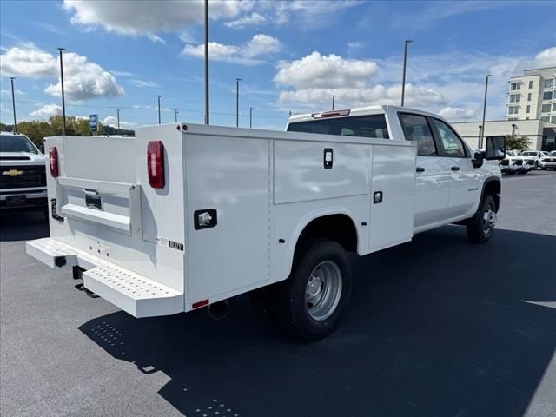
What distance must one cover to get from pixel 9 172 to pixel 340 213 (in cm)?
741

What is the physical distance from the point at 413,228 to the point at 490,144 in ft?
8.86

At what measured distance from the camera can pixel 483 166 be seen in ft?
23.0

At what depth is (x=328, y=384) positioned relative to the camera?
3.03 metres

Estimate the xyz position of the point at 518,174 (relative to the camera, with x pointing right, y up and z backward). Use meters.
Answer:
(18.95, 2.71, -32.91)

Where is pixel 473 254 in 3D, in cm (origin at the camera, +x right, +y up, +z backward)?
(319, -76, -682)

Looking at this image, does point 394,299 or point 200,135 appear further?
point 394,299

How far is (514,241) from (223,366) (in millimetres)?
6738

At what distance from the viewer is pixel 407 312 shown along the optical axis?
4.41 metres

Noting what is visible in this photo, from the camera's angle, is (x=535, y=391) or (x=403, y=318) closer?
(x=535, y=391)

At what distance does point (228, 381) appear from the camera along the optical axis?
3057 millimetres

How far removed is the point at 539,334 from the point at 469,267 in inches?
88.6

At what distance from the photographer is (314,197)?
3389mm

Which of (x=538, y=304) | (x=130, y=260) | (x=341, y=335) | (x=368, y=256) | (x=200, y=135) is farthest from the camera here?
(x=368, y=256)

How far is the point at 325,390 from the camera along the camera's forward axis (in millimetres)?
2955

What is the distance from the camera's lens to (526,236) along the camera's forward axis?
8391mm

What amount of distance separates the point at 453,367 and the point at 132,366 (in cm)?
252

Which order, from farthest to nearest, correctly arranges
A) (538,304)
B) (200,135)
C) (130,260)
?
(538,304) → (130,260) → (200,135)

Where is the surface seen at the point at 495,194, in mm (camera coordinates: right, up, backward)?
(4024, 265, -7711)

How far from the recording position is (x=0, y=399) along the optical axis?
2854 mm

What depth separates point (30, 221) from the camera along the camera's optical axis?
386 inches

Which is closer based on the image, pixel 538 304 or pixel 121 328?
pixel 121 328

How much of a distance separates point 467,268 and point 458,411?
3.65 m
